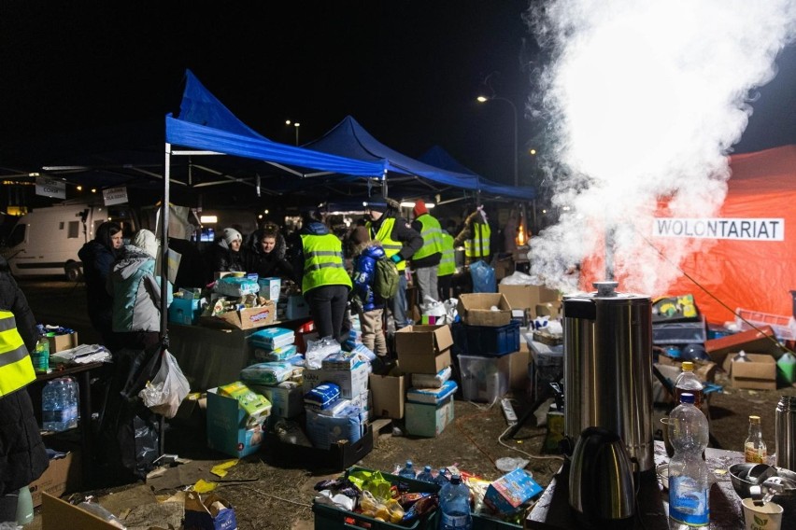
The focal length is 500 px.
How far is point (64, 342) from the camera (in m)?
4.73
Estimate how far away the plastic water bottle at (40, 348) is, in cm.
382.8
